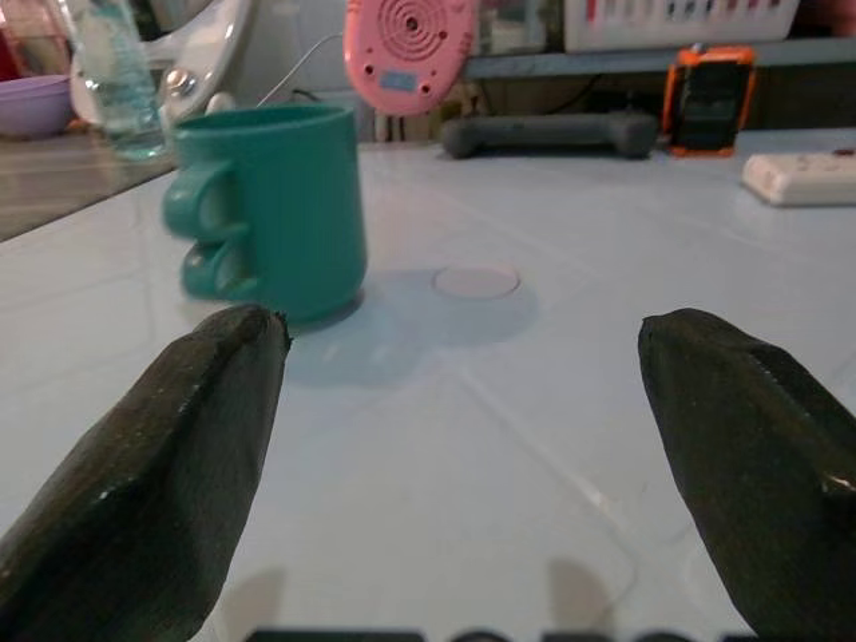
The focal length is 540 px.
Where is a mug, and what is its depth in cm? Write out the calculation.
Location: (274, 216)
Opposite edges: (167, 227), (362, 209)
Size in pixels = √((362 − 167)² + (227 − 209)²) = 196 px
Real size ≈ 8.1 cm
Distance from the camera = focal length × real size ÷ size in pixels = 540 × 8.1 ÷ 196 = 22.3 cm
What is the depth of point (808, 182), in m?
0.350
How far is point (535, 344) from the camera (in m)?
0.237
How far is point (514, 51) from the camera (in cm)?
57.9
